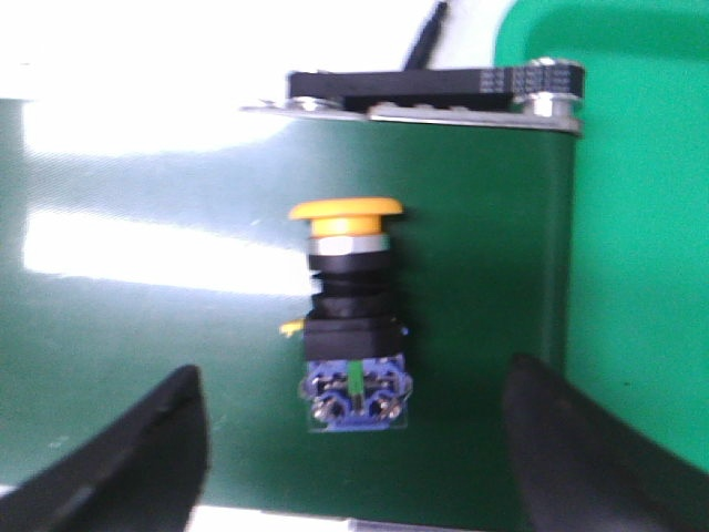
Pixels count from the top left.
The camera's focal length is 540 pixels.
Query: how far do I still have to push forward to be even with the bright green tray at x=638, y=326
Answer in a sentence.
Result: Along the gripper's pointing direction, the bright green tray at x=638, y=326 lies ahead of the fingertips by 14.0 centimetres.
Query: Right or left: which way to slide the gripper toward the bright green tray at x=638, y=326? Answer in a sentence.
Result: From the hand's current position, the bright green tray at x=638, y=326 is to the right.
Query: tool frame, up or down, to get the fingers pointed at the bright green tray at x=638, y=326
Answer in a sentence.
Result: For pointing at the bright green tray at x=638, y=326, the required vertical shift in the end effector's frame is down.
